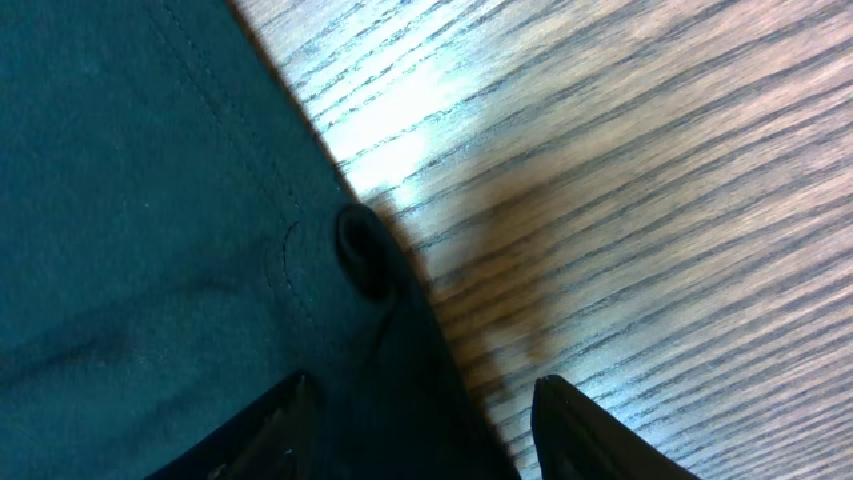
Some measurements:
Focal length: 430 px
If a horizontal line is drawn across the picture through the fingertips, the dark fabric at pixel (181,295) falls above it.
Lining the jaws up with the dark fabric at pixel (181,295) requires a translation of 0.063 m left and 0.010 m up.
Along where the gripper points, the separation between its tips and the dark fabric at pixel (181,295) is 0.025 m.
